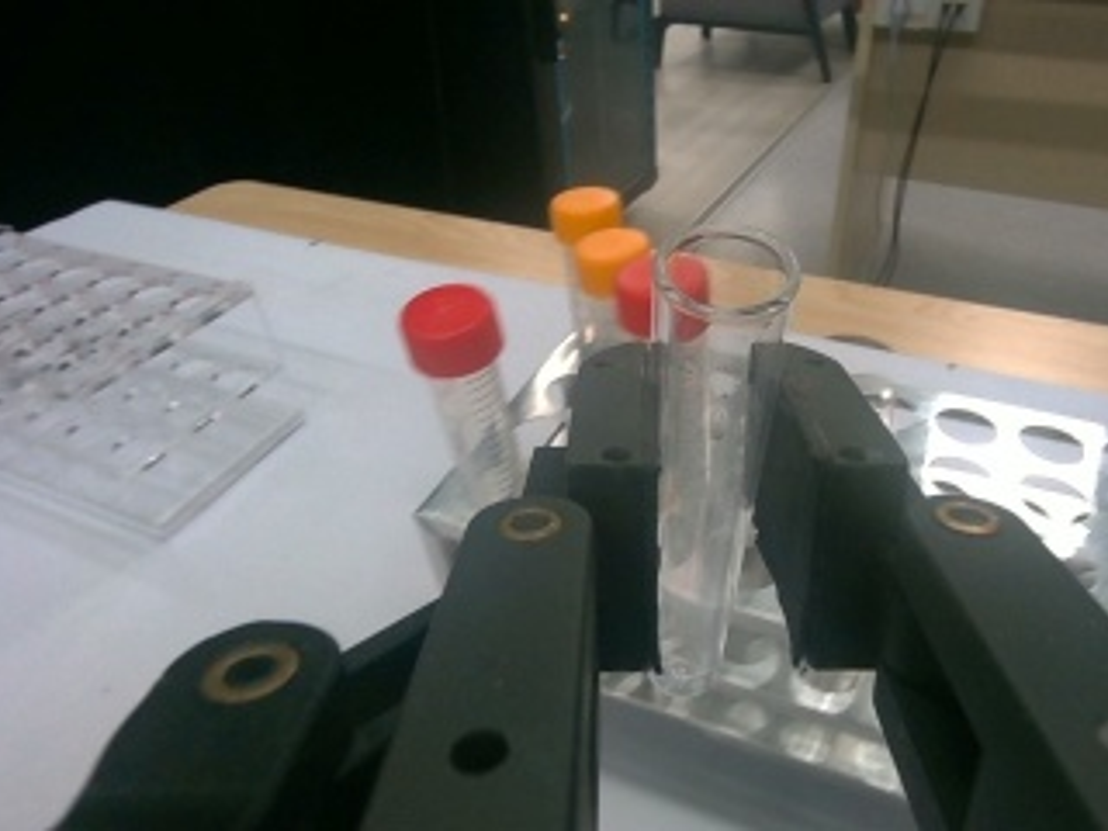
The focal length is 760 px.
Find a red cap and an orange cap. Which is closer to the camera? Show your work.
Red cap: pixel (448, 320), depth ≈ 16.0 cm
Orange cap: pixel (586, 209), depth ≈ 21.8 cm
Comparison: 16.0 < 21.8
Closer: red cap
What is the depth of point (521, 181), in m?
1.576
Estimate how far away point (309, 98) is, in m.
1.283
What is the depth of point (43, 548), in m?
0.291
